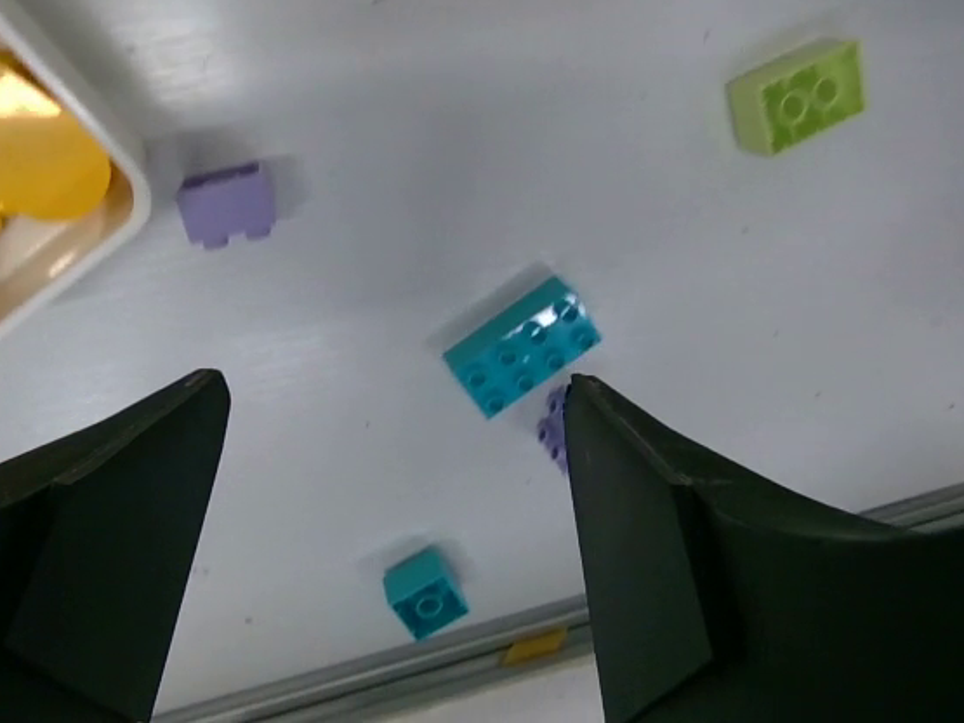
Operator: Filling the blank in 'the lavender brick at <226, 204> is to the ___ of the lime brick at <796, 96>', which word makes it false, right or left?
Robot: Right
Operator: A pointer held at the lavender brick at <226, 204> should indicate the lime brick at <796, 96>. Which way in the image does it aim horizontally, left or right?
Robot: Right
